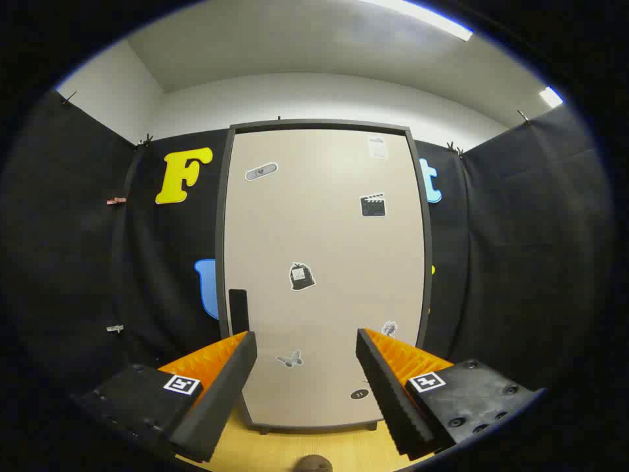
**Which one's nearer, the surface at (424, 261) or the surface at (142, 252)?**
The surface at (424, 261) is nearer the lens.

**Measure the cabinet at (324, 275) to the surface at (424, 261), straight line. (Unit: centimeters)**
~18.0 centimetres

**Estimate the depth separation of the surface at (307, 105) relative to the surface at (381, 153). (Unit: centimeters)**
I'd say 53.7 centimetres.

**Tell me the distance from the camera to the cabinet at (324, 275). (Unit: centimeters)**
Roughly 34.0 centimetres from the viewpoint.

